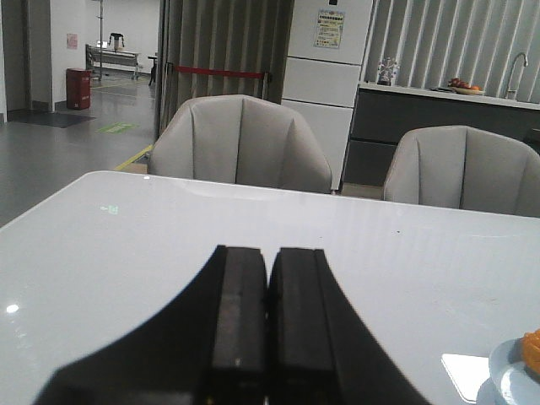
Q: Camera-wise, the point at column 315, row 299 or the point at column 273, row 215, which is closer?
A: The point at column 315, row 299
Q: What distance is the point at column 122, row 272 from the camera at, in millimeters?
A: 511 mm
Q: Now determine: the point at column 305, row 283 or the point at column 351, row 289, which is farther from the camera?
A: The point at column 351, row 289
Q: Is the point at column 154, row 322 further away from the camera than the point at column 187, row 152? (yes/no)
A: No
